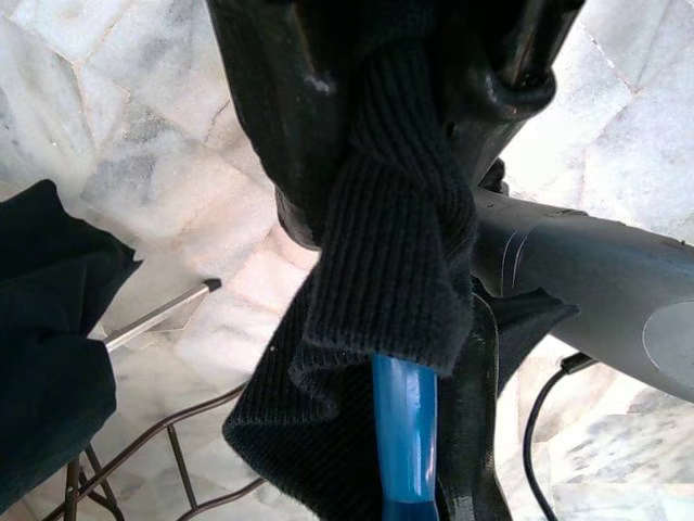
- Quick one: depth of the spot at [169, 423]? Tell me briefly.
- Around 109.9 cm.
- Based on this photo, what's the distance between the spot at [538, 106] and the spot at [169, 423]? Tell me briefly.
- About 121.0 cm.
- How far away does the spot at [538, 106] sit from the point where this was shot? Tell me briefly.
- Approximately 7.4 cm.
